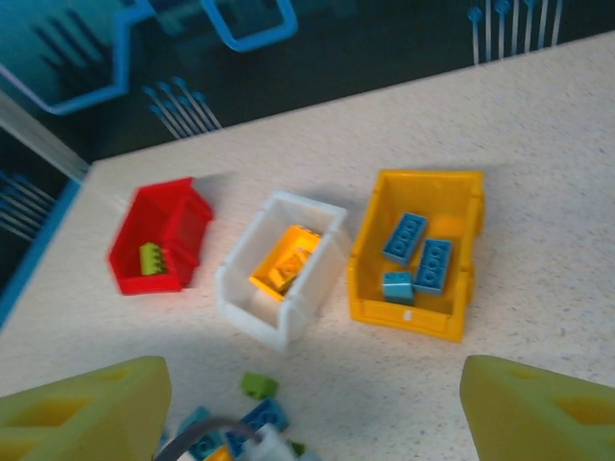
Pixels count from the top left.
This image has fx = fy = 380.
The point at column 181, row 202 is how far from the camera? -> About 578 millimeters from the camera.
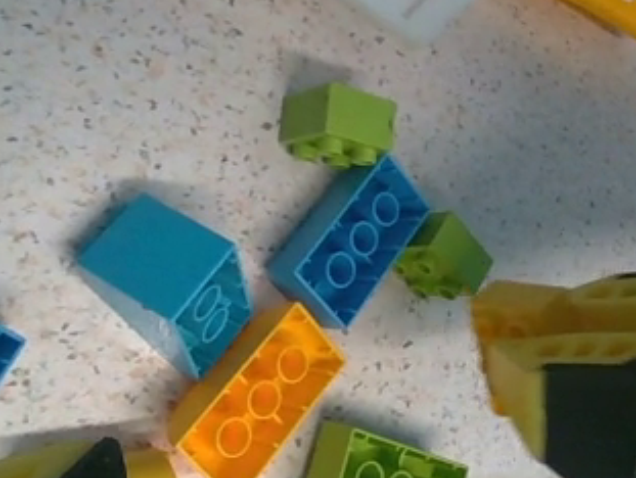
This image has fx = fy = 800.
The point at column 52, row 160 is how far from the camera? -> About 257 millimeters from the camera.
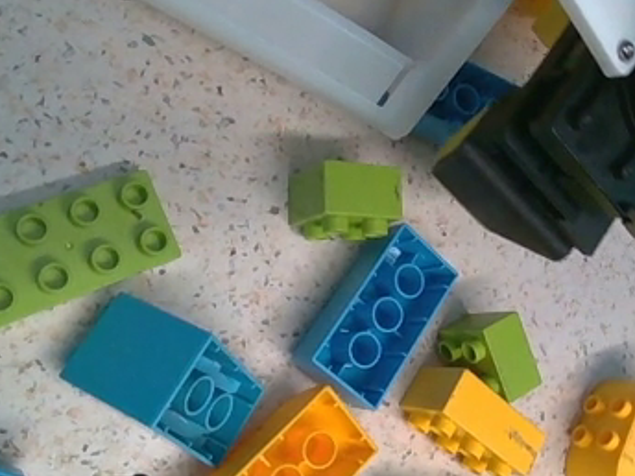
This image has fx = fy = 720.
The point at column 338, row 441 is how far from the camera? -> About 256 millimeters from the camera.
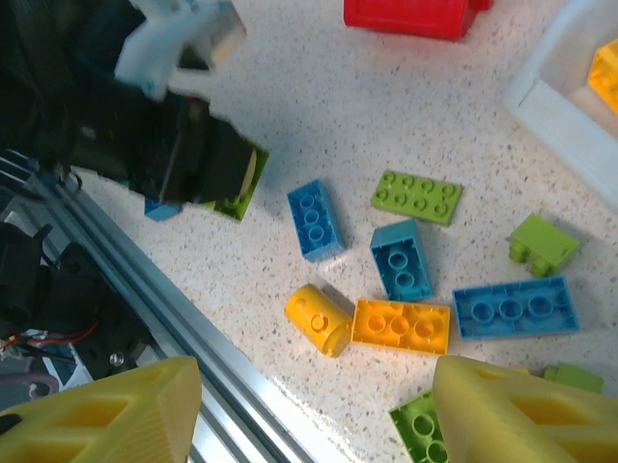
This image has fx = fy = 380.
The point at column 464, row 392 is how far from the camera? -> About 76 millimeters from the camera.
